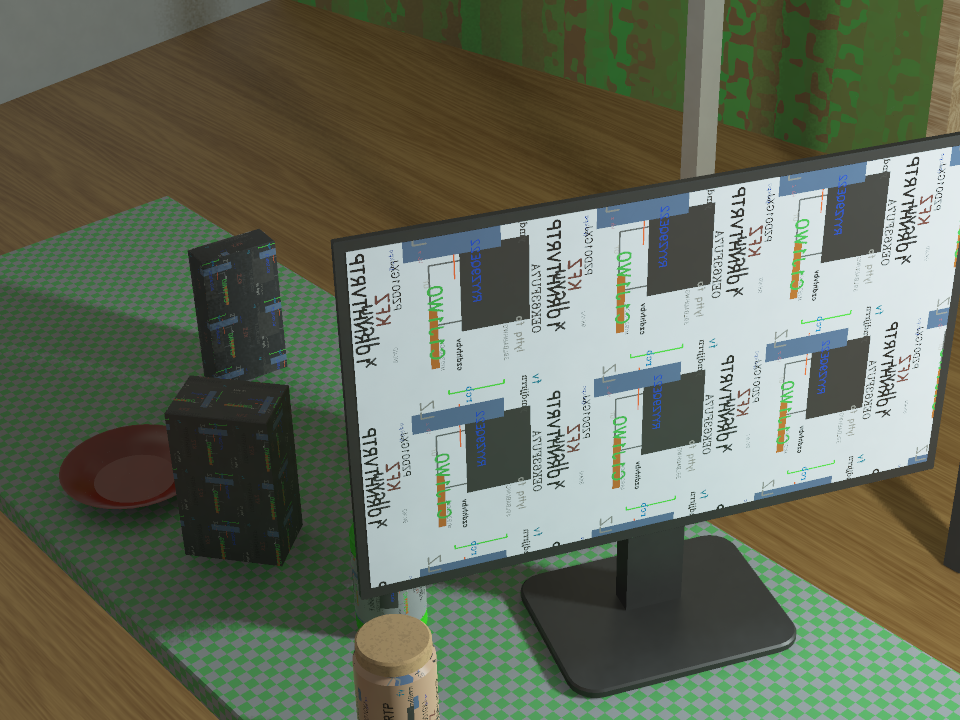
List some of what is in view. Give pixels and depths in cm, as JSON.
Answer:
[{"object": "jar", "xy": [395, 670], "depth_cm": 127.5}, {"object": "box", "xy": [235, 469], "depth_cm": 154.1}]

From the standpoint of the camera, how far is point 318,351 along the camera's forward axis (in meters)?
1.932

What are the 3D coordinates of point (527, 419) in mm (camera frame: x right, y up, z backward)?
(39, -49, -1351)

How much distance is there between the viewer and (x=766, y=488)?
1.477 m

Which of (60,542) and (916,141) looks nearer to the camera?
(916,141)

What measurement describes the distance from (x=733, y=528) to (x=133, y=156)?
86.93 inches

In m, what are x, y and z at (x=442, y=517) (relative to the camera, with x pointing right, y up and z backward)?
(-0.031, -0.132, -1.374)

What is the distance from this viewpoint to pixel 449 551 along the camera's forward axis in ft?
4.577

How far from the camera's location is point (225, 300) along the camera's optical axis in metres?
1.815

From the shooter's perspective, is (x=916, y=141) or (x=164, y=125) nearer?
(x=916, y=141)

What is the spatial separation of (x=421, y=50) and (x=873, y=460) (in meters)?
3.794

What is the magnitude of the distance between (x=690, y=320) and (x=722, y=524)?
5.729 ft

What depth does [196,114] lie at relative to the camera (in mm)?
4722

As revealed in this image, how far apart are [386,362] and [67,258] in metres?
0.992

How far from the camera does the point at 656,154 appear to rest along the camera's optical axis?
4.420m

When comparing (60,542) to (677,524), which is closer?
(677,524)

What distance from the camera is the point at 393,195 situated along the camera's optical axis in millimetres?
4246

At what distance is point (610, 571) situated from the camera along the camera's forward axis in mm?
1560
